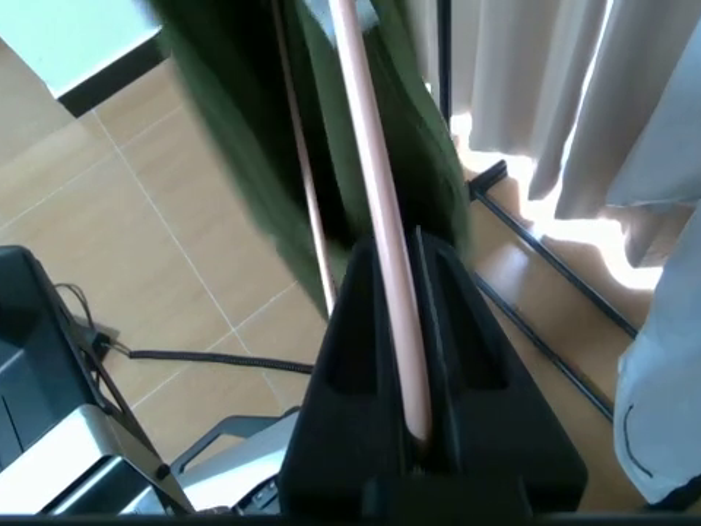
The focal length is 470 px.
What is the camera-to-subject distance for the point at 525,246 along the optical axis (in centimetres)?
107.7

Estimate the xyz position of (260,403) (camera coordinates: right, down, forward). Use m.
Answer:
(-0.197, 0.310, 1.051)

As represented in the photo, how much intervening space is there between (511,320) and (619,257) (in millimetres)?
273

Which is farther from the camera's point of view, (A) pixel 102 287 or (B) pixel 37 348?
(A) pixel 102 287

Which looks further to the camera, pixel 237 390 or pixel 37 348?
pixel 237 390

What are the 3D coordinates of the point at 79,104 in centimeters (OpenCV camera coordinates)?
(-88.1, -51.7, 156.6)

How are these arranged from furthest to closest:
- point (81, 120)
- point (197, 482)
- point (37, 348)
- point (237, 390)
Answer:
point (81, 120)
point (237, 390)
point (197, 482)
point (37, 348)

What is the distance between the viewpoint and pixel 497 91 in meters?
0.953

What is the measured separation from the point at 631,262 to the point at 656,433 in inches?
21.76

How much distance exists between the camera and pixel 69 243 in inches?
54.08

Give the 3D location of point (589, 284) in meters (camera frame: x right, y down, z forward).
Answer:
(0.514, 0.046, 1.002)

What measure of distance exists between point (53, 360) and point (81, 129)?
140.4 cm

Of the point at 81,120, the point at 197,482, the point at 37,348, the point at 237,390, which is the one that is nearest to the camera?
the point at 37,348

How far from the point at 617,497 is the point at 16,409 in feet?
3.052

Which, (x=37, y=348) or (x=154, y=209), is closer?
(x=37, y=348)

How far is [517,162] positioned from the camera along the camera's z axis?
3.631 ft

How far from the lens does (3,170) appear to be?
1.567 metres

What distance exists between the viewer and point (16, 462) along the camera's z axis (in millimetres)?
369

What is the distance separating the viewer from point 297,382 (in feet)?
3.441

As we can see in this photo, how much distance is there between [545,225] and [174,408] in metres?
0.953

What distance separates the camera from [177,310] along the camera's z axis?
3.928 ft

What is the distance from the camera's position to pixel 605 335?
95.8 centimetres

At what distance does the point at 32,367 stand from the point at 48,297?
0.223 ft
